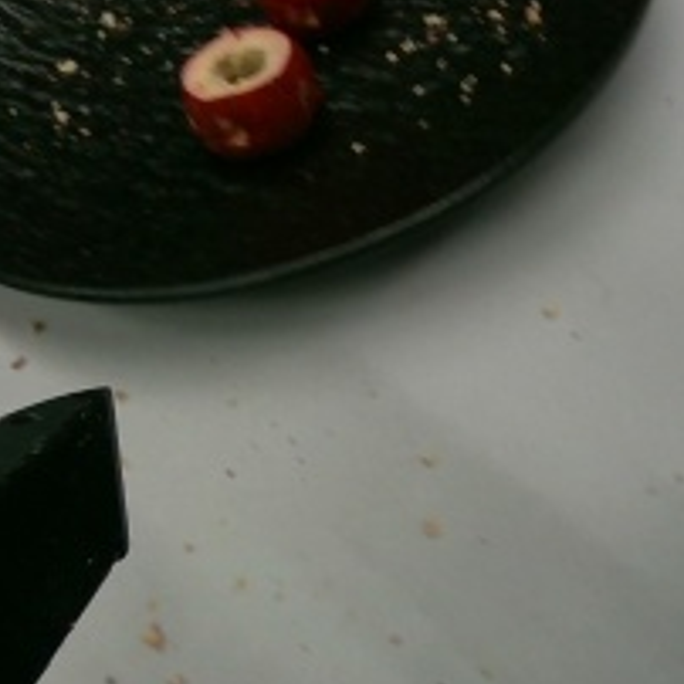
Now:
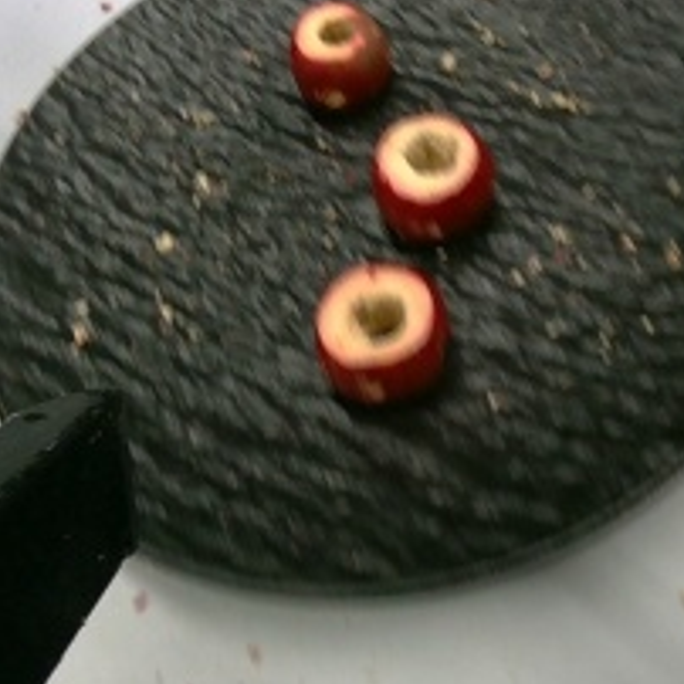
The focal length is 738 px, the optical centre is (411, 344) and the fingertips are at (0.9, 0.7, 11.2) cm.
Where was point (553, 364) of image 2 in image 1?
[419, 114]
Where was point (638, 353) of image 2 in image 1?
[496, 94]
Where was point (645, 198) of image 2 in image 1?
out of view
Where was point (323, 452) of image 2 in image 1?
[191, 203]
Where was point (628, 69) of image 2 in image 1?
out of view
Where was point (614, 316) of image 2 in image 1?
[477, 70]
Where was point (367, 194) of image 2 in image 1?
[255, 10]
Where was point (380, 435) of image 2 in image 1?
[248, 187]
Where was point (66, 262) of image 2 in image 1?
out of view
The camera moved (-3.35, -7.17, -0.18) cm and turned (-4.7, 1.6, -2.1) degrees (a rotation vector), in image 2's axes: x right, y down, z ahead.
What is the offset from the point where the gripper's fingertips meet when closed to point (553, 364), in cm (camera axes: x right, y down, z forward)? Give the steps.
In image 1: (419, 114)
Lens distortion: small
Without the rotation = (419, 114) rotated by (4.7, -1.6, 2.1) degrees = (408, 46)
Shift in y = 46 - 364 = -318 px
Pixels from centre = 46 - 344 = -298 px
Depth = (focal length * move down - pixels from centre * move ahead) / shift = (738 * (-7.17) - (-298) * (-0.18)) / (-318) = (-5291.46 - 53.64) / (-318) = -5345.1 / (-318) = 16.8 cm
Right of the camera = (x - centre x) * depth / focal length = (553 - 411) * 16.8 / 738 = 3.2 cm
Down from the camera = (y - centre y) * depth / focal length = (364 - 344) * 16.8 / 738 = 0.5 cm
Offset = (right, down, depth) - fingertips = (3.2, 0.5, 16.8) - (0.9, 0.7, 11.2) = (2.3, -0.2, 5.6) cm
Between the fingers? no
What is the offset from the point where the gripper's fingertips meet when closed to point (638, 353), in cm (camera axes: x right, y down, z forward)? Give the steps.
In image 1: (496, 94)
Lens distortion: small
Without the rotation = (496, 94) rotated by (4.7, -1.6, 2.1) degrees = (488, 28)
Shift in y = 28 - 353 = -325 px
Pixels from centre = 28 - 344 = -316 px
Depth = (focal length * move down - pixels from centre * move ahead) / shift = (738 * (-7.17) - (-316) * (-0.18)) / (-325) = (-5291.46 - 56.88) / (-325) = -5348.34 / (-325) = 16.5 cm
Right of the camera = (x - centre x) * depth / focal length = (638 - 411) * 16.5 / 738 = 5.1 cm
Down from the camera = (y - centre y) * depth / focal length = (353 - 344) * 16.5 / 738 = 0.2 cm
Offset = (right, down, depth) - fingertips = (5.1, 0.2, 16.5) - (0.9, 0.7, 11.2) = (4.2, -0.5, 5.3) cm
Between the fingers? no
